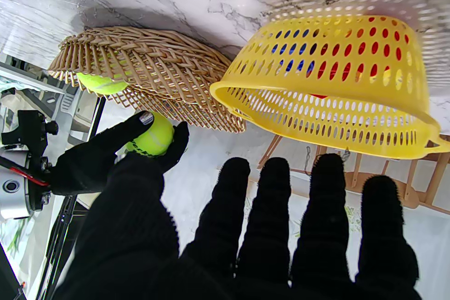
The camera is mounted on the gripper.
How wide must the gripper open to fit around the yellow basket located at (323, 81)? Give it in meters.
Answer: 0.135 m
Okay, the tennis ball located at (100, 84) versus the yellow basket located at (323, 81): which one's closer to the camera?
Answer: the yellow basket
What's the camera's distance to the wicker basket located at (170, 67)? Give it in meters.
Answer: 0.250 m
